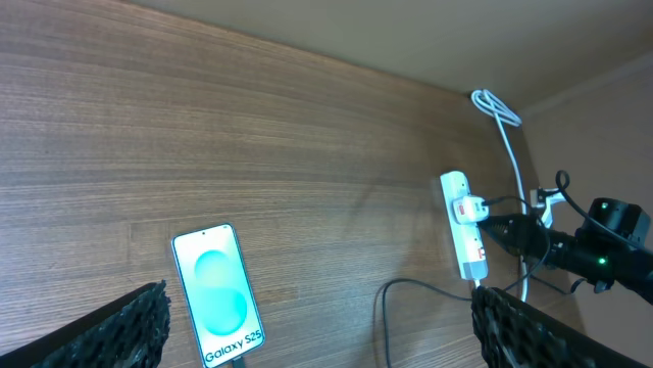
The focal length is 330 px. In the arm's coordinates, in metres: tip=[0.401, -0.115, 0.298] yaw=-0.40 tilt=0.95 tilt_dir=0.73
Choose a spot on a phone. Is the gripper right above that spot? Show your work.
Phone: at (225, 318)
Where the gripper would land: (170, 308)
Gap right in the picture ~ 0.057 m
Gap up in the picture ~ -0.009 m
Picture right, in the arm's axes = (cos(yaw), sin(yaw)) = (cos(-0.40), sin(-0.40)) = (0.921, -0.389)
Picture up, in the arm's axes = (-sin(yaw), cos(yaw)) = (0.389, 0.921)
Move = gap right * picture right + gap up * picture up = 0.057 * (0.921, -0.389) + (-0.009) * (0.389, 0.921) = (0.049, -0.030) m
New position = tip + move = (0.401, -0.115) + (0.049, -0.030) = (0.450, -0.145) m
Distance to move = sqrt(0.049**2 + (-0.030)**2) = 0.057 m
Lined up (within 0.02 m)? 0.057 >= 0.02, so no
